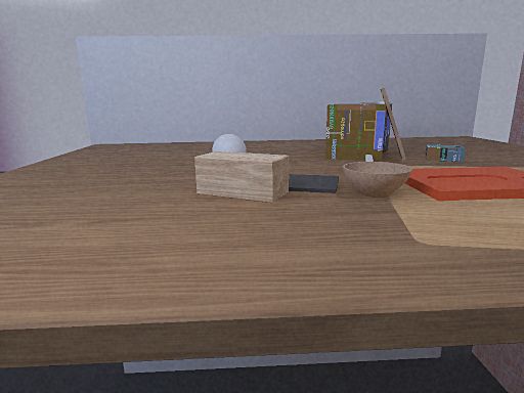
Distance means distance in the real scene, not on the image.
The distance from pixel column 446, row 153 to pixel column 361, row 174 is 35.0 cm.
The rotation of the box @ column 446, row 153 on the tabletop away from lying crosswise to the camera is 20 deg.
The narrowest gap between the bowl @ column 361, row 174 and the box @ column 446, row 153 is 25.5 cm.
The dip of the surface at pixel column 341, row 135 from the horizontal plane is 90 deg.
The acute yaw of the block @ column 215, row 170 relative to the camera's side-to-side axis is 26 deg.
